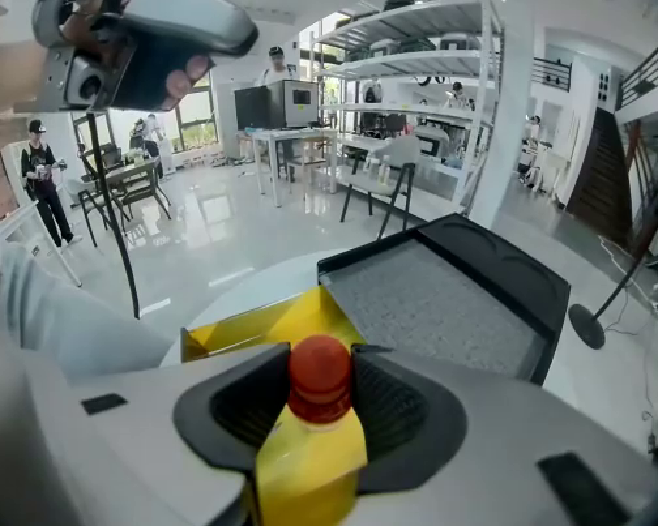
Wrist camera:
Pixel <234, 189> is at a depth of 259 centimeters.
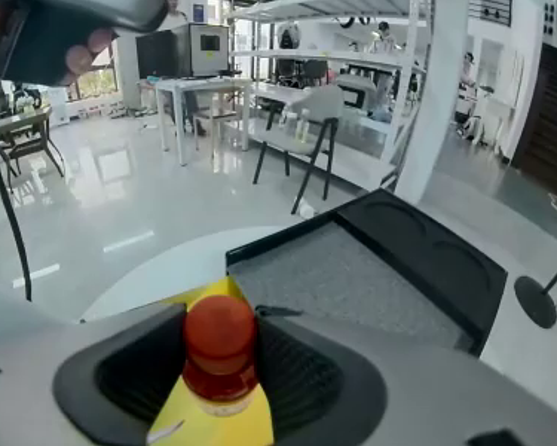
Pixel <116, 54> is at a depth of 310 centimeters.
